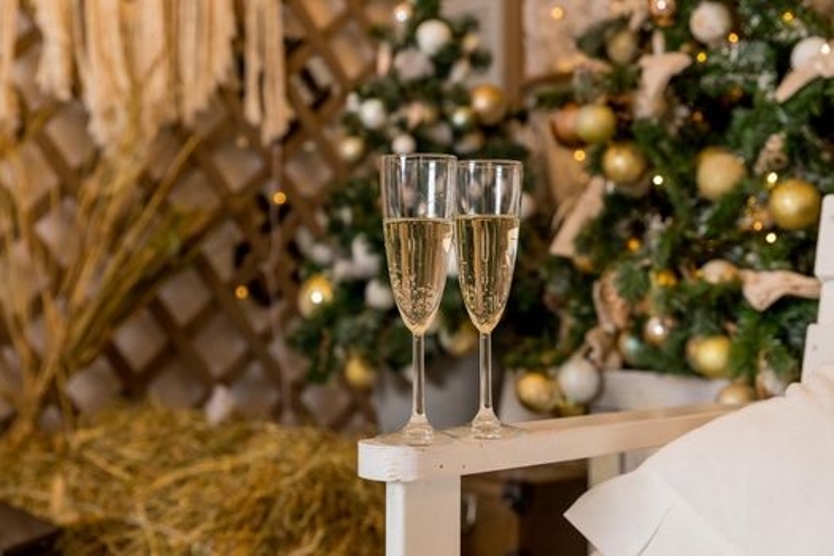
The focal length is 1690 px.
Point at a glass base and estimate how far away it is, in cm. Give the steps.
Pixel: (415, 434)
Edge pixels: (375, 439), (447, 434)
Size in pixels = √((447 − 375)² + (439 − 434)²) = 72 px
Actual size ≈ 6.1 cm
Distance = focal length × actual size ÷ size in pixels = 1690 × 6.1 ÷ 72 = 143.2 cm
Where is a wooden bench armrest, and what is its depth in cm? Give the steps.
Pixel: (534, 445)
Edge pixels: (359, 471), (731, 410)
Size in pixels = √((731 − 359)² + (471 − 410)²) = 377 px
Actual size ≈ 33.3 cm
Distance = focal length × actual size ÷ size in pixels = 1690 × 33.3 ÷ 377 = 149.3 cm
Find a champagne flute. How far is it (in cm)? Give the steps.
Pixel: (417, 259)
Edge pixels: (417, 154), (417, 444)
Size in pixels = 444 − 154 = 290 px
Actual size ≈ 24.1 cm
Distance = focal length × actual size ÷ size in pixels = 1690 × 24.1 ÷ 290 = 140.4 cm
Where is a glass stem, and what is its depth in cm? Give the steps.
Pixel: (418, 378)
Edge pixels: (418, 335), (418, 417)
Size in pixels = 417 − 335 = 82 px
Actual size ≈ 6.9 cm
Distance = focal length × actual size ÷ size in pixels = 1690 × 6.9 ÷ 82 = 142.2 cm
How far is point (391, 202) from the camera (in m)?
1.406
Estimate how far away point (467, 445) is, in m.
1.428
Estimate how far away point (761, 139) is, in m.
1.947
